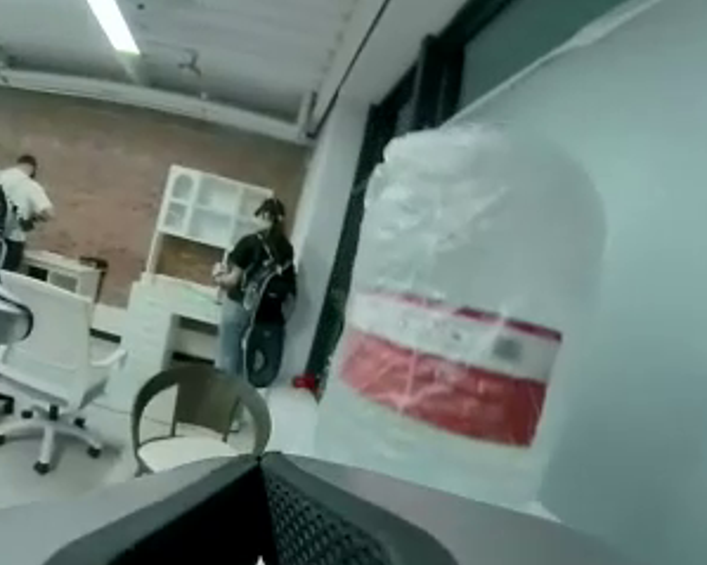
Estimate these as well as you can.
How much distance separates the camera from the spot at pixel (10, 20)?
72.9 inches
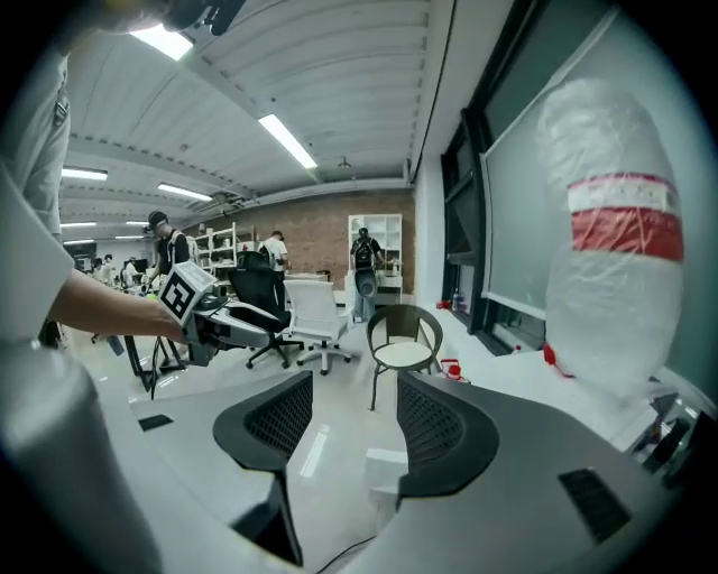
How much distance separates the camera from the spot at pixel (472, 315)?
53.0 inches
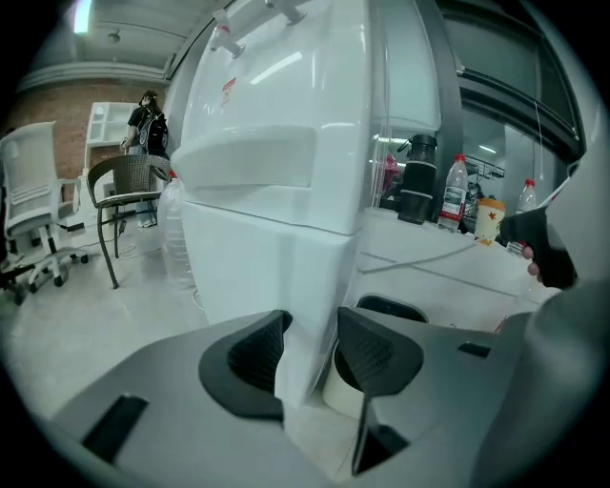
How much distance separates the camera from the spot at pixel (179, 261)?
20.4 inches
